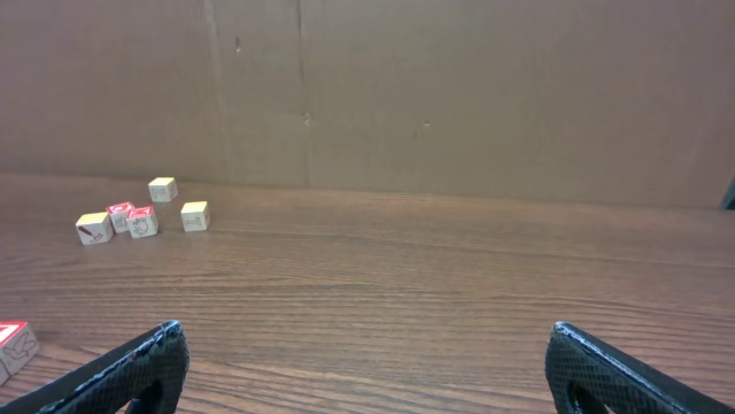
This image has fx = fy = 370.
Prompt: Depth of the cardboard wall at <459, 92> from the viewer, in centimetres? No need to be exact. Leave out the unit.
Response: 55

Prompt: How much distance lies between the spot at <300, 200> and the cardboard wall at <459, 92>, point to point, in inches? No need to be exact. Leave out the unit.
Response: 12

